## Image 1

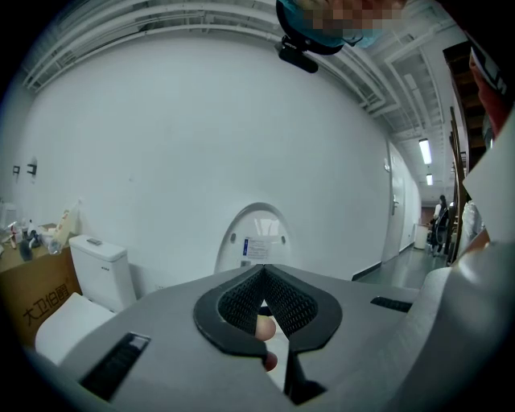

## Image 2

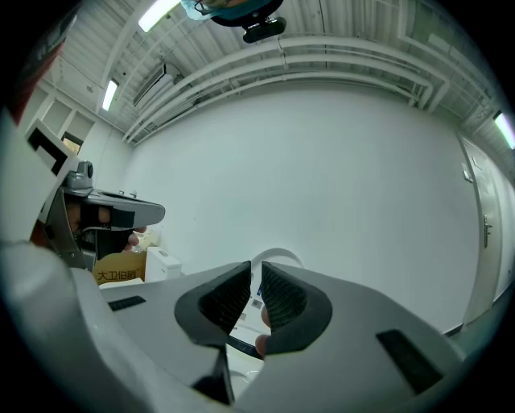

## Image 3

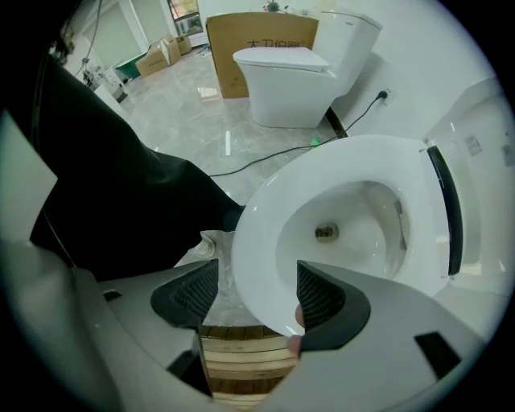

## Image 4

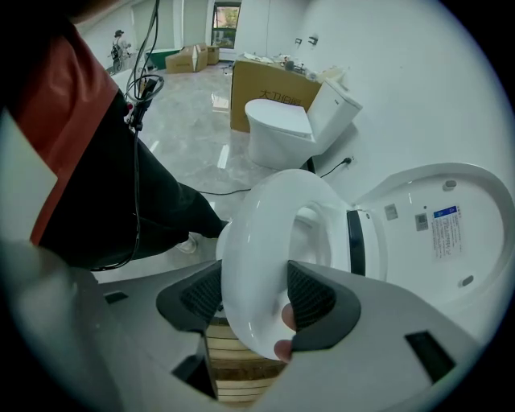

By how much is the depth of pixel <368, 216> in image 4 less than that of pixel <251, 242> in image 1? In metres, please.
0.209
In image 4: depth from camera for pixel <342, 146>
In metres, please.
0.671
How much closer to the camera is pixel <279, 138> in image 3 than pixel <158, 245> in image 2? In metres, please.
0.315
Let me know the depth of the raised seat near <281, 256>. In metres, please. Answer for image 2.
0.585
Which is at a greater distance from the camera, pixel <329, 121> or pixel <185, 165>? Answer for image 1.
pixel <329, 121>
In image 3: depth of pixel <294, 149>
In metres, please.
0.669
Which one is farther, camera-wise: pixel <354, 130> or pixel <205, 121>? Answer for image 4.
pixel <205, 121>
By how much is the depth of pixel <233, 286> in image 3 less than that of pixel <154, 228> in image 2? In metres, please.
0.613
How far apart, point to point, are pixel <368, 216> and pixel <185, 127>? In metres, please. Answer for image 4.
1.567
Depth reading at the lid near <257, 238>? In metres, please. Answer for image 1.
0.583
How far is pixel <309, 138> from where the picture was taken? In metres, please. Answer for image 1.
0.753
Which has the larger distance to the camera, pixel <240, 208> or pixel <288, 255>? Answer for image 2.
pixel <240, 208>
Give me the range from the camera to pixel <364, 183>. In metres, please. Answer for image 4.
0.503
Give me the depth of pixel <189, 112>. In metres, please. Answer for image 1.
0.530
